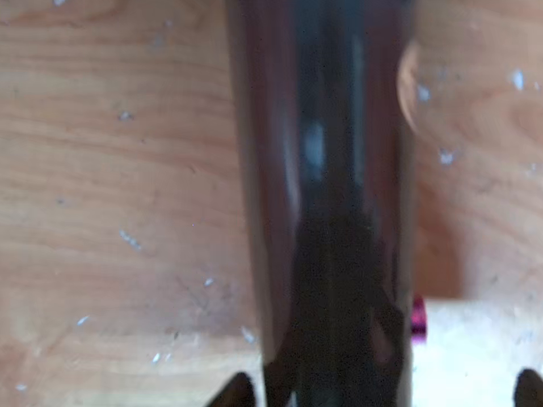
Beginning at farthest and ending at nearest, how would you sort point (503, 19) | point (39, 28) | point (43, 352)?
point (43, 352), point (39, 28), point (503, 19)

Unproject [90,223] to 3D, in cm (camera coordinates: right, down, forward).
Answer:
(-4.5, 0.4, 11.9)

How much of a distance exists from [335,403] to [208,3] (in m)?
0.09

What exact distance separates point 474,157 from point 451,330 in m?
0.05

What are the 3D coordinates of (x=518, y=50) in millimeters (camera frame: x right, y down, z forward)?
(66, -39, 88)

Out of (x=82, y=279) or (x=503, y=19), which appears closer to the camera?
(x=503, y=19)

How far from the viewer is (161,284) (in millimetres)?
120

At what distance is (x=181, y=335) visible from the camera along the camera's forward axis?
4.82 inches

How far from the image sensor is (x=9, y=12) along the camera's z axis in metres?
0.11

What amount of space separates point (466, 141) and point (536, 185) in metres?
0.03

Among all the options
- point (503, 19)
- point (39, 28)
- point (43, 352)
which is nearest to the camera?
point (503, 19)

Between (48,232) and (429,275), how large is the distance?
4.07 inches

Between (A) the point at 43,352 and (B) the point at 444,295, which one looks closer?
(B) the point at 444,295

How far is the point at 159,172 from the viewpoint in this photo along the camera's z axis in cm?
11.3

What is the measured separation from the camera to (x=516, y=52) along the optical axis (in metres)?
0.09

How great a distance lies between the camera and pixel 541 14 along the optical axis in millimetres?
84

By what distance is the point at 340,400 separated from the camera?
8.2cm

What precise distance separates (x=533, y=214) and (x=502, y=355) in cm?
4.3

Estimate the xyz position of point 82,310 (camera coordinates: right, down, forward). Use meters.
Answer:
(-0.048, 0.027, 0.125)

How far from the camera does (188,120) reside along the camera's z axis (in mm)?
108

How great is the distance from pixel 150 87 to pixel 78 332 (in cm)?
6.7

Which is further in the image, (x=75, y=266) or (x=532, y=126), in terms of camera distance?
(x=75, y=266)

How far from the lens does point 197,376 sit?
0.12m
